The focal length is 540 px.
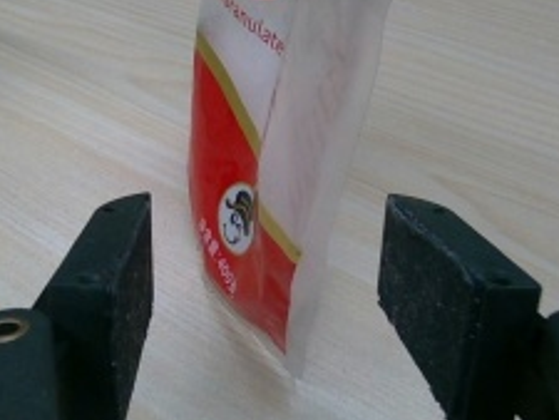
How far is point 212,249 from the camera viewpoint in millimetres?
182

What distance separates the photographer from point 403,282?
0.317 ft

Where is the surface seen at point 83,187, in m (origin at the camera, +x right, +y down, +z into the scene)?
(-0.083, -0.009, 0.221)

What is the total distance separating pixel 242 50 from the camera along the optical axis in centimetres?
15.4

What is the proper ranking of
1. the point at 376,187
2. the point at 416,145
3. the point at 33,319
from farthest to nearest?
the point at 416,145 → the point at 376,187 → the point at 33,319

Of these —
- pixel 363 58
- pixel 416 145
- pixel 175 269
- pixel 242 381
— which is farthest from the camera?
pixel 416 145

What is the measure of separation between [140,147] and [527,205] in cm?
16.9

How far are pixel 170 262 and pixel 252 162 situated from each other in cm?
6.0

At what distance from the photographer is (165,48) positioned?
0.980ft

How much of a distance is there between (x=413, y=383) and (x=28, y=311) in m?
0.140

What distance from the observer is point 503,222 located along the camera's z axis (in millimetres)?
231

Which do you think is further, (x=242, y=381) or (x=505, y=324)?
(x=242, y=381)

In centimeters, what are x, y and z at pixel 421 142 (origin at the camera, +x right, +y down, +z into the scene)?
(6.5, -3.2, 26.1)

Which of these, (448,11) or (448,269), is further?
(448,11)

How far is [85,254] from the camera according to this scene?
0.076m

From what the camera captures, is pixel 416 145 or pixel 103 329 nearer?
pixel 103 329

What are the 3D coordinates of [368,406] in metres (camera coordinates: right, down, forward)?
(0.027, 0.060, 0.171)

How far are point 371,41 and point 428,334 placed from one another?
47mm

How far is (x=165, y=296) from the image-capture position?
0.190 m

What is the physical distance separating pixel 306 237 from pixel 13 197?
148mm

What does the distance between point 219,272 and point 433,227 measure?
0.100 m

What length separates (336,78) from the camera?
0.097 m

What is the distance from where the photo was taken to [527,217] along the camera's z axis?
234mm
